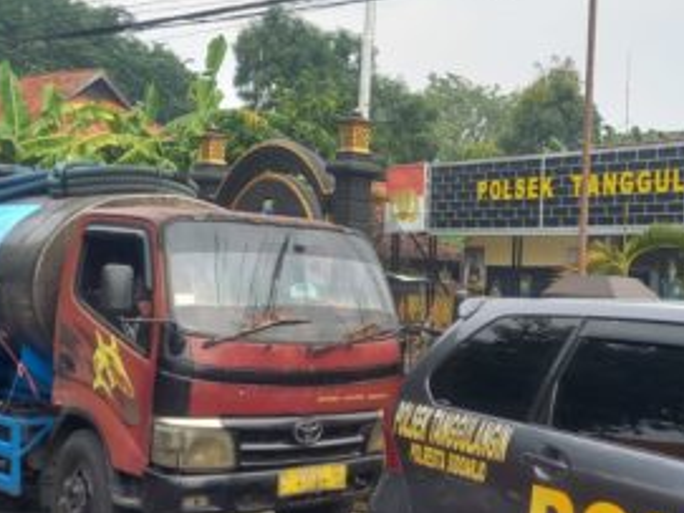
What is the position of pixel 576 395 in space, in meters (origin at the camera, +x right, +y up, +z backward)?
(0.92, -0.55, -4.44)

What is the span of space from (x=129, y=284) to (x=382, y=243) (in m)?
16.7

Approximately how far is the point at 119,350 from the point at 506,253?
18.2 metres

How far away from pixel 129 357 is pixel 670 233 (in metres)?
8.69

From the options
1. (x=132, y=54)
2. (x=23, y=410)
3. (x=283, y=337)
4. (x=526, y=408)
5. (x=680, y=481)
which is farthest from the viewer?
(x=132, y=54)

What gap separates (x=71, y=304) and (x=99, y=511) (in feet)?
4.40

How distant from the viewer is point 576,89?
126 ft

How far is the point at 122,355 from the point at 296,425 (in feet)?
3.62

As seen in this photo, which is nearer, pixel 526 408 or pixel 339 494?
pixel 526 408

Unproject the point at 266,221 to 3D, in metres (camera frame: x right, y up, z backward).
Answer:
(-0.48, 0.23, -7.73)

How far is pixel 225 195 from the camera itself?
17.2 m

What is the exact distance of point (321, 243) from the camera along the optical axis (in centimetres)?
783

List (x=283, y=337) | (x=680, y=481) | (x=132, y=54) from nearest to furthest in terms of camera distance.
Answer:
(x=680, y=481), (x=283, y=337), (x=132, y=54)

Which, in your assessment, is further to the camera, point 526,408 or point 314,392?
point 314,392

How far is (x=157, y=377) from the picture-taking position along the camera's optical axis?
22.5 ft

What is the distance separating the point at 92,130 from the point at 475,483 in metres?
21.5

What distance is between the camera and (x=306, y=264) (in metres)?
7.64

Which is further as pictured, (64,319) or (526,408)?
(64,319)

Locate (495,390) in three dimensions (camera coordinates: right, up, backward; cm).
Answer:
(65, -56, -481)

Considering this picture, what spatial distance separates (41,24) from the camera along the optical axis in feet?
175

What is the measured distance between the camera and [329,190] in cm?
1511

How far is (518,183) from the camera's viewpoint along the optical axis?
76.6 feet

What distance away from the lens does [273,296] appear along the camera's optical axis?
737 cm
